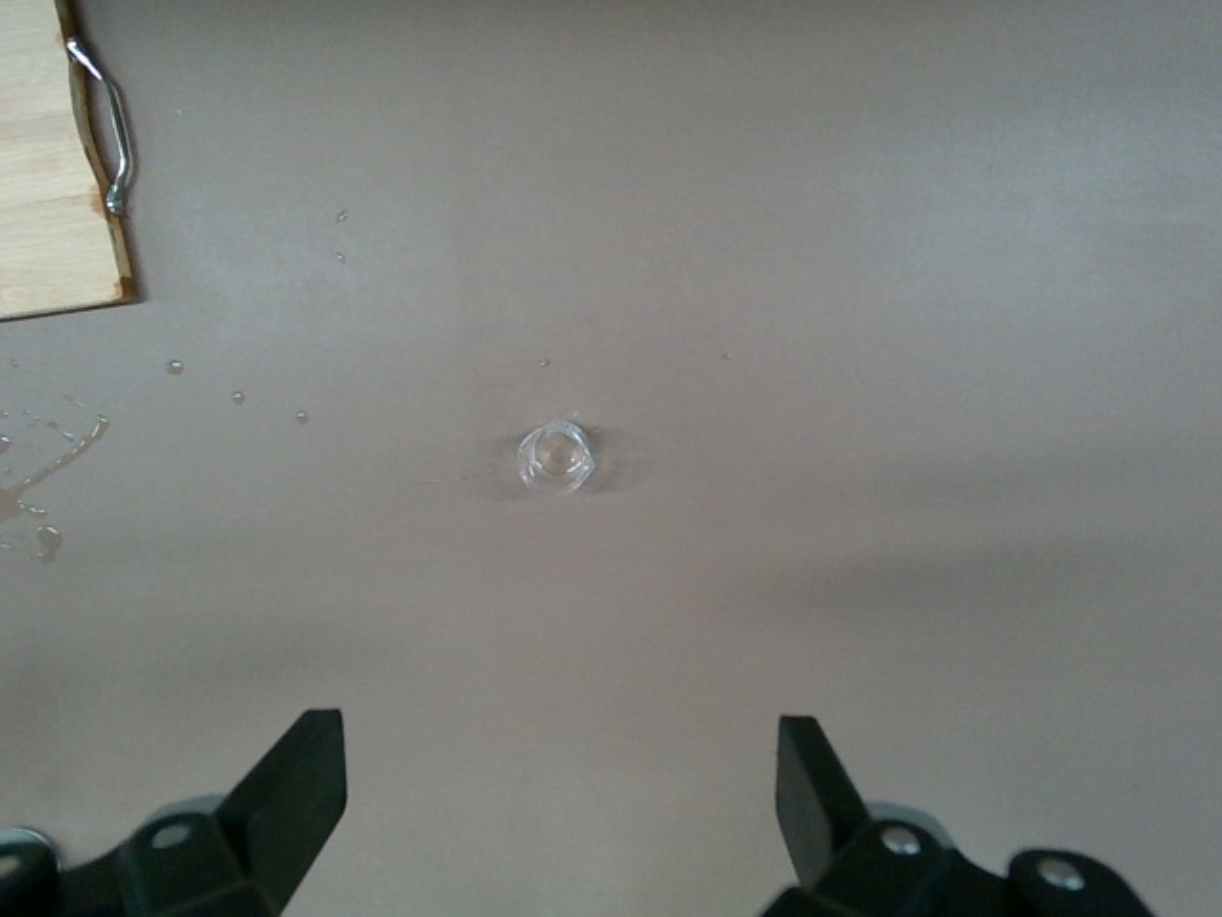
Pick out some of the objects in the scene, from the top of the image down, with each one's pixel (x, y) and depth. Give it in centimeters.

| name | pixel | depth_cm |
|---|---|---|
| wooden board with handle | [62, 249] | 53.0 |
| small clear glass cup | [556, 457] | 56.2 |

